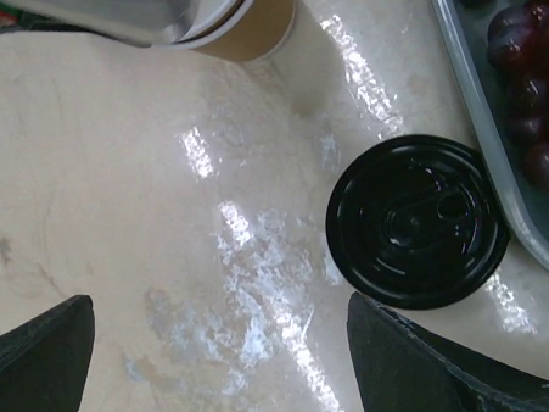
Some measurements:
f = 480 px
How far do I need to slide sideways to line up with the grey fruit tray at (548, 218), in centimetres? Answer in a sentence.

The left/right displacement of the grey fruit tray at (548, 218) relative to the tool tip is 16.5 centimetres to the right.

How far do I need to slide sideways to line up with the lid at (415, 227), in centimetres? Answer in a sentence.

The left/right displacement of the lid at (415, 227) relative to the tool tip is 10.5 centimetres to the right.

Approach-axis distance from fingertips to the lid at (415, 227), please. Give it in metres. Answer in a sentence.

Along where the gripper points, the separation between its tips and the lid at (415, 227) is 0.092 metres.

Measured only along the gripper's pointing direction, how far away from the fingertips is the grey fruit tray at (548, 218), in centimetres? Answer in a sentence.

In the gripper's forward direction, the gap from the tips to the grey fruit tray at (548, 218) measures 8.3 centimetres.

